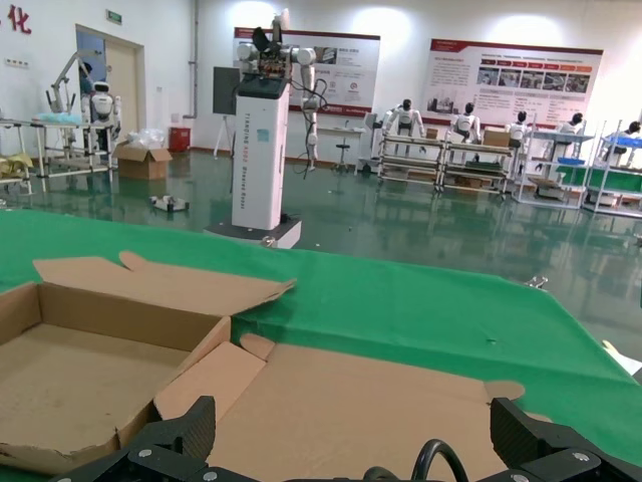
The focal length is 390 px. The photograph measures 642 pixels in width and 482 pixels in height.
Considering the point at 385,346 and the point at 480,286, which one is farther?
the point at 480,286

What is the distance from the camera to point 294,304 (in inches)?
22.97

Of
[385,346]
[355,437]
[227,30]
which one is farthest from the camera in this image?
[227,30]

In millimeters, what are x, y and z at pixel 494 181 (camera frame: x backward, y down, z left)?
(-5909, -938, -2578)

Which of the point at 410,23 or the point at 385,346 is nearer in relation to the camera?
the point at 385,346

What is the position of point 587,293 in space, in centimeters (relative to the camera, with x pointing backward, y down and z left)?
(-279.8, 36.1, -189.9)

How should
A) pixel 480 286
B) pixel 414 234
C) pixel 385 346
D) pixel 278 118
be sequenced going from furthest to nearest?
pixel 414 234 > pixel 278 118 > pixel 480 286 > pixel 385 346

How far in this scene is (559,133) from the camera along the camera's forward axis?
5546 mm

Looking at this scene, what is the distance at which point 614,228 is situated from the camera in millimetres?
4762

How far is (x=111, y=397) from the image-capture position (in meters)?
0.366

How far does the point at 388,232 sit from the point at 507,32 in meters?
4.137

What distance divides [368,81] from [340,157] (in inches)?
49.49

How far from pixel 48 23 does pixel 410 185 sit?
5.250 metres

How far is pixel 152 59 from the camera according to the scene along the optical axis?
20.410 ft

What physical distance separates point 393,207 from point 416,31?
311.4 centimetres

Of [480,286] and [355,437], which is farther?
[480,286]

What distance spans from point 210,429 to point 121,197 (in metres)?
4.615

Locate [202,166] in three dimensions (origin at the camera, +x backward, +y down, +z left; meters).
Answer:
(-6.261, -1.232, 1.931)

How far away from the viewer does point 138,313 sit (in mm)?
456

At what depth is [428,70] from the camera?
6.110 meters

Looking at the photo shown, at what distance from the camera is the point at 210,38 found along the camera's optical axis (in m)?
6.530

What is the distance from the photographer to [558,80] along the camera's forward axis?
19.042 ft

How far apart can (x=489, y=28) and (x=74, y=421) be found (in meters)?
6.958
